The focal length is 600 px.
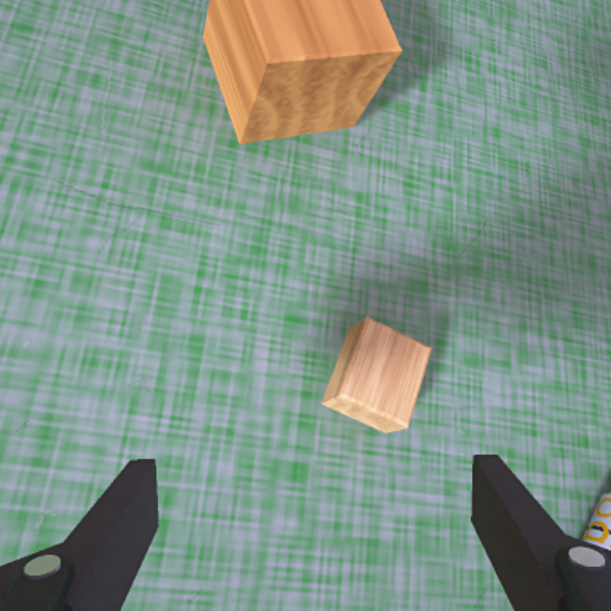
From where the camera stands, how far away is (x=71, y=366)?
0.605 ft

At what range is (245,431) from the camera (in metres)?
0.194

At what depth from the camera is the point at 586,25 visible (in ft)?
0.991

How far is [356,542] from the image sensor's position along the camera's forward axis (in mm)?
194

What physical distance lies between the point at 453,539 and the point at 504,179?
5.81 inches

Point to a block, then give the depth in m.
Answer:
[378, 377], 0.190 m

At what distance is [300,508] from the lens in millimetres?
192

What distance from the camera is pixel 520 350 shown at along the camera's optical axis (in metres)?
0.232

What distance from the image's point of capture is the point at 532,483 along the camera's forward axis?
0.217m

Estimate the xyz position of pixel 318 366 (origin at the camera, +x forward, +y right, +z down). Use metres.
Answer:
(0.207, 0.004, 0.021)

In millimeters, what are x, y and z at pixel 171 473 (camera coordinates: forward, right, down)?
(184, -40, 50)

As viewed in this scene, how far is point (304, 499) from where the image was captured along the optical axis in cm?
19.3
